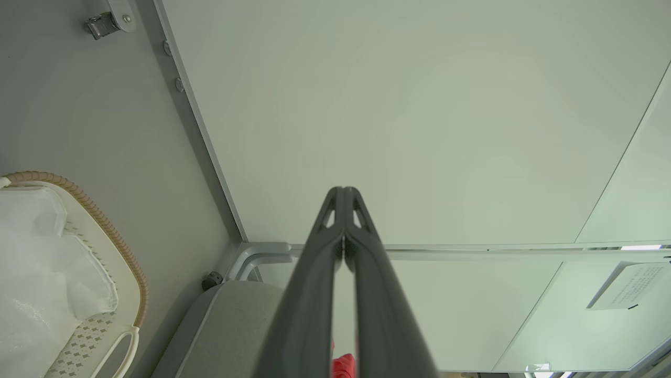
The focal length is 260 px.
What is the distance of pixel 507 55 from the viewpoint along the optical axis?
1.747ft

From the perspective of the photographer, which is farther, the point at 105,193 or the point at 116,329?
the point at 105,193

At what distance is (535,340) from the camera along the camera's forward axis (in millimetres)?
1105

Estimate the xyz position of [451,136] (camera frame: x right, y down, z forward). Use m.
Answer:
(0.288, -0.107, 0.646)

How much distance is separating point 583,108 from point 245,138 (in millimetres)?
845

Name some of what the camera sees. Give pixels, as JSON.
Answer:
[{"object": "red scrap", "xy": [344, 366]}]

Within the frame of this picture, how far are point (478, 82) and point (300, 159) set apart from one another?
486mm

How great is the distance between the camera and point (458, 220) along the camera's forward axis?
789 millimetres

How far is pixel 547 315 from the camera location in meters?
0.992

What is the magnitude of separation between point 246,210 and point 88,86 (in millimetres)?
523

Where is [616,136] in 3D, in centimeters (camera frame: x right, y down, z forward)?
(68.1, -10.2, 59.2)

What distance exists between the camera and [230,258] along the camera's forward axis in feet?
3.195

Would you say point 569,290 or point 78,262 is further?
point 569,290

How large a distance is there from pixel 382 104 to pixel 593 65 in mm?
451

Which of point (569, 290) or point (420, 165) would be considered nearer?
point (420, 165)

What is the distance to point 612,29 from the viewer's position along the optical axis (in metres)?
0.480

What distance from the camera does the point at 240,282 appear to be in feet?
2.432

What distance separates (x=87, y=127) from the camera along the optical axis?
466 mm
